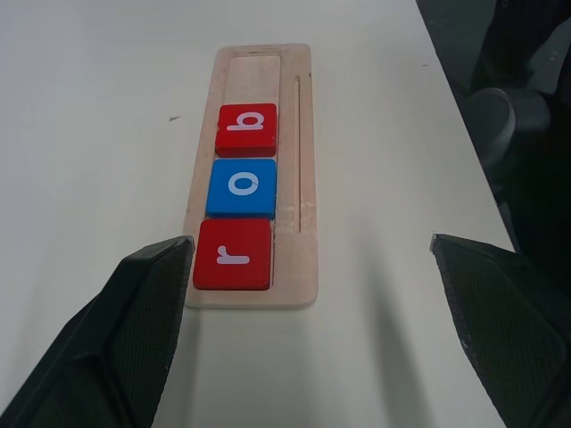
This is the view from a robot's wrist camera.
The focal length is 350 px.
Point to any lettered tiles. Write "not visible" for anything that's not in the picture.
x=241, y=183

